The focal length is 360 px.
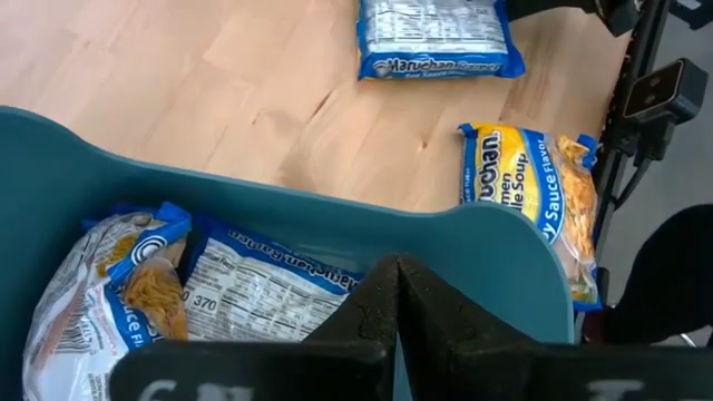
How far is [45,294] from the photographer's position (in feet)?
0.585

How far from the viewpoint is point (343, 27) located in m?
0.304

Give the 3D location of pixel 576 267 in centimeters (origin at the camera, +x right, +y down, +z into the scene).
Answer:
(15.8, 4.7, 26.1)

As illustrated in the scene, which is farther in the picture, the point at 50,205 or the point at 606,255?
the point at 606,255

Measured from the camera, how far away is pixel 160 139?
0.256 meters

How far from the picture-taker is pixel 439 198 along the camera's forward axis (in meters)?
0.289

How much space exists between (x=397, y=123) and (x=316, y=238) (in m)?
0.121

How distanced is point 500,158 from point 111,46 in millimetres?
299

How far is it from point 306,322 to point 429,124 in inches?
7.26

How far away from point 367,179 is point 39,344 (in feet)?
0.683

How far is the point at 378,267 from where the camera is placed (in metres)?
0.093

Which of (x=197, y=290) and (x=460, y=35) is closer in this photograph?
(x=197, y=290)

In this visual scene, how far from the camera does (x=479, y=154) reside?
0.277 m

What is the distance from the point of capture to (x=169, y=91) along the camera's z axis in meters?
0.265

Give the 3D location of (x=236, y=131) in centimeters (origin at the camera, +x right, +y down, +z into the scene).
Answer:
(-9.2, -5.4, 26.8)

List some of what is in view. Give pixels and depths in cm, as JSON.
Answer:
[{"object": "bin", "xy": [323, 225], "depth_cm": 22.0}]

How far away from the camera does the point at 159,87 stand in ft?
0.865

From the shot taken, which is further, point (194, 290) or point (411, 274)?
point (194, 290)
